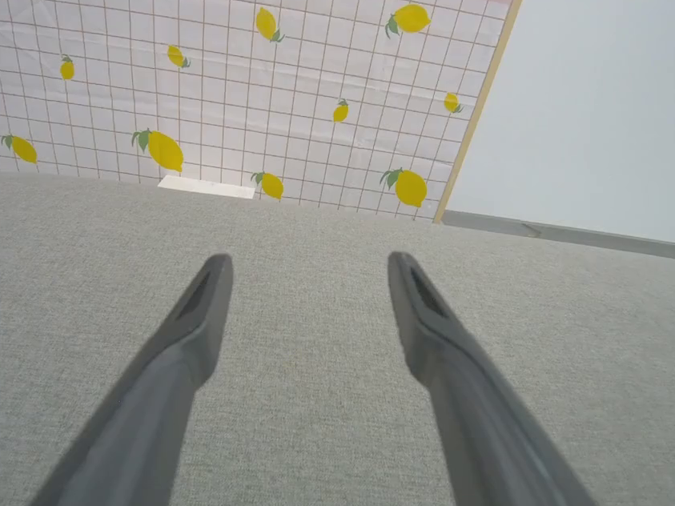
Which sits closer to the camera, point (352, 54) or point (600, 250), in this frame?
point (600, 250)
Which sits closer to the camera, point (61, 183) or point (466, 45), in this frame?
point (61, 183)
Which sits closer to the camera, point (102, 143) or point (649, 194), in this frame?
point (102, 143)
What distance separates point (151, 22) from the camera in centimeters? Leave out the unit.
73.4
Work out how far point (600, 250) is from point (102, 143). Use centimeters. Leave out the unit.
97.5
